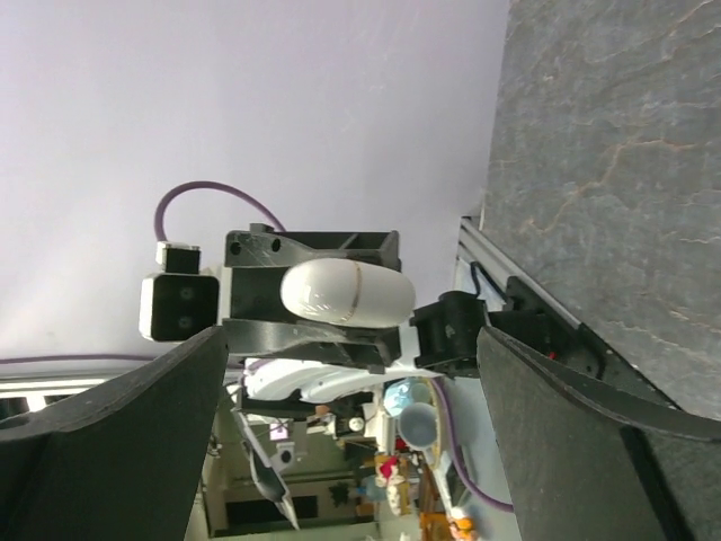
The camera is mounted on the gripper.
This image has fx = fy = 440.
<question>Identify whichever of point [510, 78] and point [99, 373] lies farther from the camera. Answer in JSON.</question>
<answer>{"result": "point [99, 373]"}</answer>
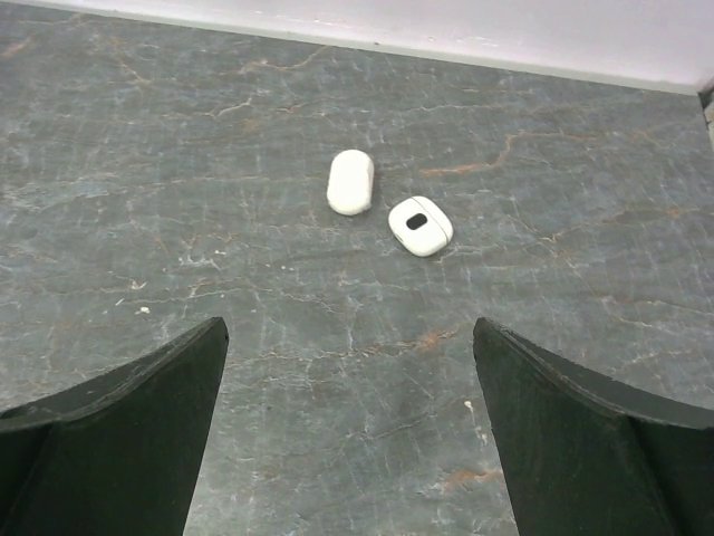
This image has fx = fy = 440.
<question>Identify whichever of point [57, 256] and point [521, 488] lies farther from the camera. Answer in JSON.</question>
<answer>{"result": "point [57, 256]"}</answer>
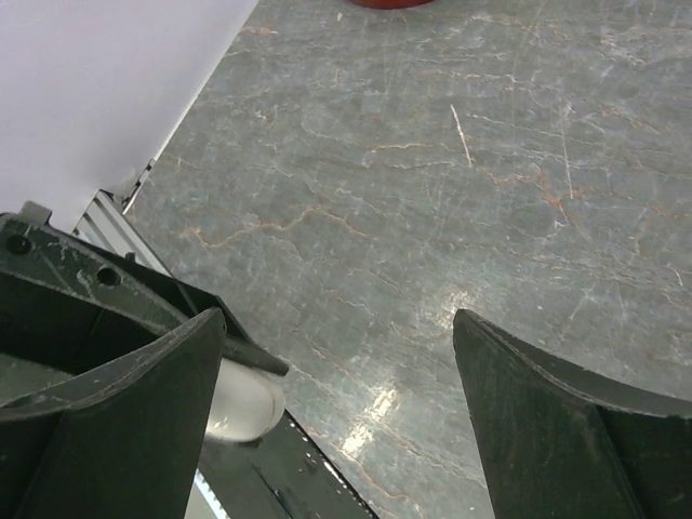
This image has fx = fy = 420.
<question>Identify whichever of point [319, 358] and point [251, 234] lies farther from the camera. Answer in JSON.</question>
<answer>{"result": "point [251, 234]"}</answer>
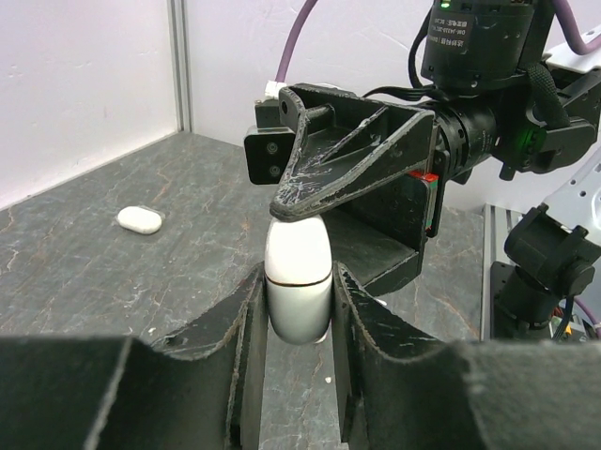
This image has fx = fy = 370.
<question>Identify whichever of point [383, 277] and point [69, 182] lies farther from the camera. Answer in JSON.</question>
<answer>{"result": "point [69, 182]"}</answer>
